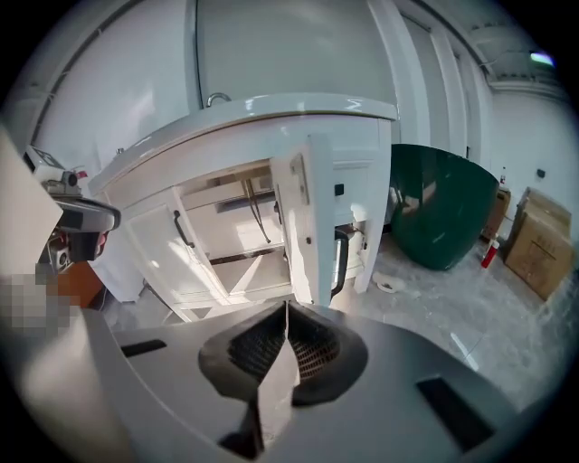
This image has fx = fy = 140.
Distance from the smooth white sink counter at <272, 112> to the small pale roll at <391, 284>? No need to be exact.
Somewhere around 33 inches.

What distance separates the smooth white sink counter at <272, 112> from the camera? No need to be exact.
I'd say 9 inches.

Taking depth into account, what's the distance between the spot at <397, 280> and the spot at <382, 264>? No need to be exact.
6 inches or so.

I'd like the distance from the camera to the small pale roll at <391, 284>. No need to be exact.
The camera is 23 inches from the small pale roll at <391, 284>.

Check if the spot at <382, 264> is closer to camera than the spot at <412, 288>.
no

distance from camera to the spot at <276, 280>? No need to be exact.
I'd say 21 inches.

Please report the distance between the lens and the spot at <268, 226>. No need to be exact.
Roughly 30 inches.

